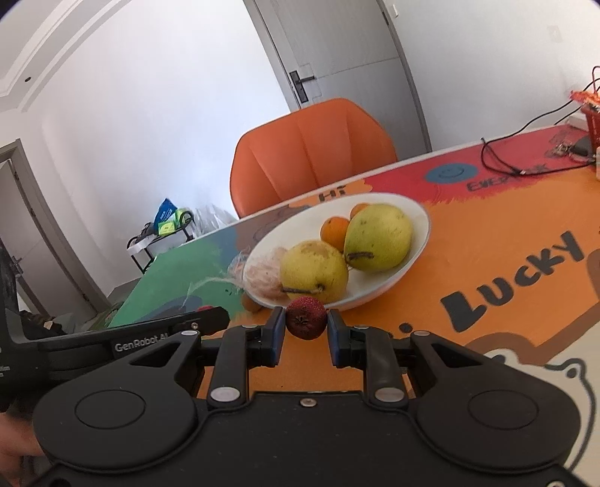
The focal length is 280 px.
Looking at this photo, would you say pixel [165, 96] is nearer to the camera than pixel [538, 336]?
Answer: no
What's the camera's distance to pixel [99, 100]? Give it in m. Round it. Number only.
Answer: 1.5
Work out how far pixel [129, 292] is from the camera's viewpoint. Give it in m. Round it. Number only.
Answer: 2.3
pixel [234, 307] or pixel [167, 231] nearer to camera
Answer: pixel [234, 307]
